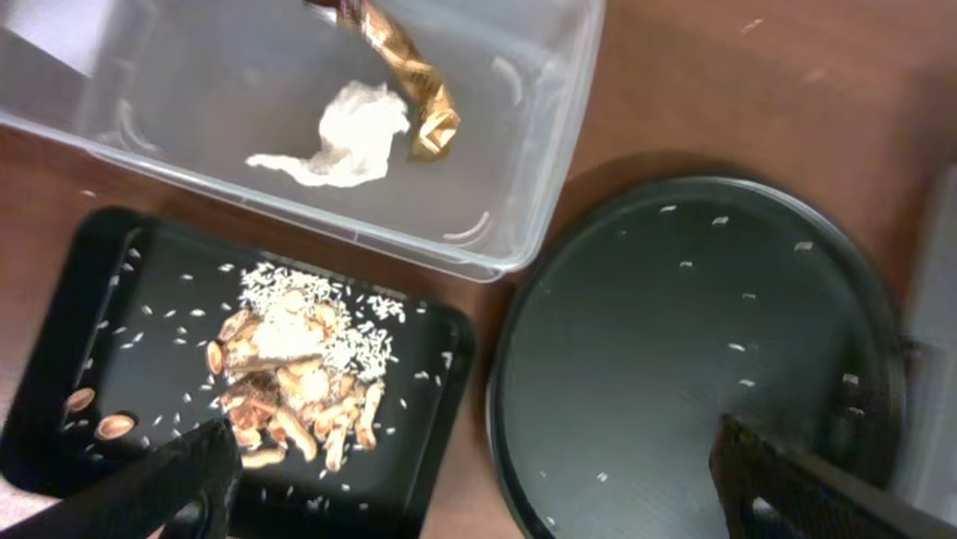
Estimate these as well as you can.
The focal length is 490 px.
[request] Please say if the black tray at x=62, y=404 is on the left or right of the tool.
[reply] Left.
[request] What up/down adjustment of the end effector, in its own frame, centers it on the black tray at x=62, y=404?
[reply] Down by 15.9 cm.
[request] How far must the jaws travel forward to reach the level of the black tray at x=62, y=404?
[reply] 18.8 cm.
